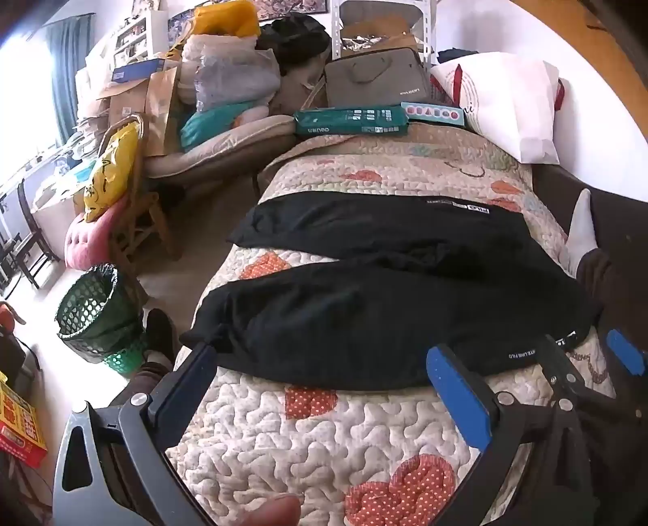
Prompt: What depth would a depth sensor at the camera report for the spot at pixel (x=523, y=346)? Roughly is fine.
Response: 20 cm.

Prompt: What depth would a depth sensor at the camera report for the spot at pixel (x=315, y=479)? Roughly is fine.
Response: 14 cm.

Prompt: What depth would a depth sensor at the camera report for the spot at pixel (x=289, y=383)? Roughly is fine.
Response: 20 cm.

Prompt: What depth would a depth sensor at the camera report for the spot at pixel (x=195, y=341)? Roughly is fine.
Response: 22 cm.

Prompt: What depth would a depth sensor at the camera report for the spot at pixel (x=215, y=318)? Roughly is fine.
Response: 26 cm.

